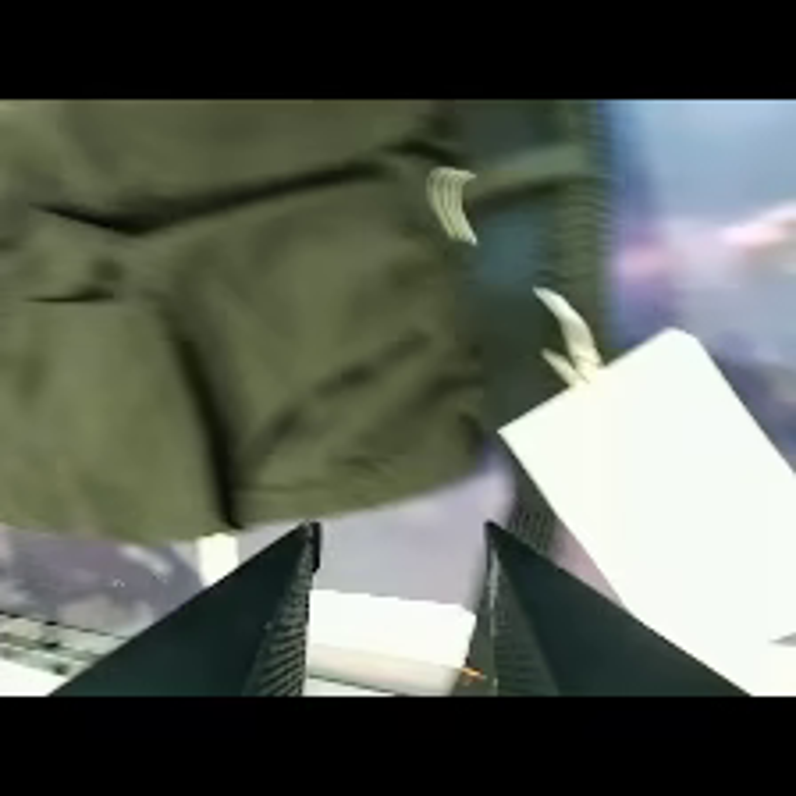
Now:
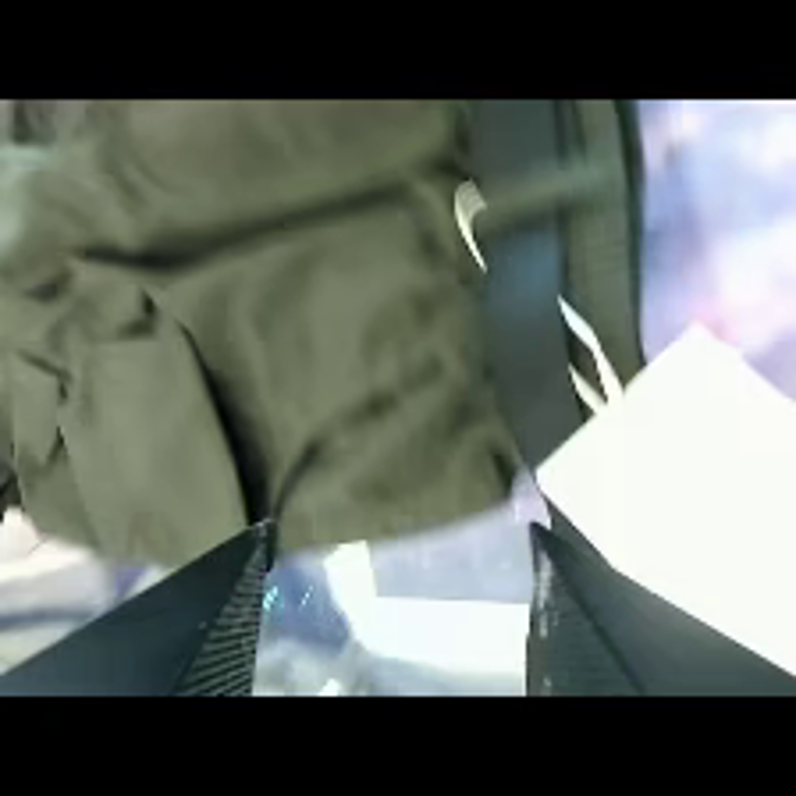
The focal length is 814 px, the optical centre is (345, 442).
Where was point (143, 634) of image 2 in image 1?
on the gripper
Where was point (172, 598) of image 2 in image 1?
on the gripper
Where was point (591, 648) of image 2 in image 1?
on the gripper
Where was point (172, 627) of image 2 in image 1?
on the gripper
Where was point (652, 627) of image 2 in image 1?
on the gripper
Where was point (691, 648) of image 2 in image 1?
on the gripper
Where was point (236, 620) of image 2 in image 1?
on the gripper
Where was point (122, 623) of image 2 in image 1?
on the gripper
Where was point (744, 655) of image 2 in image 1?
on the gripper
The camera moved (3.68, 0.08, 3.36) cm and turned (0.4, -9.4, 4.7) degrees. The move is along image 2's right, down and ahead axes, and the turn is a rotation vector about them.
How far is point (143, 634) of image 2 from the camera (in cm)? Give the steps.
Match in image 1: it moves with the camera, so can't triangulate
Estimated depth ≈ 11.7 cm
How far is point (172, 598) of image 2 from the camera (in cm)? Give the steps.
Match in image 1: it moves with the camera, so can't triangulate
Estimated depth ≈ 13.1 cm
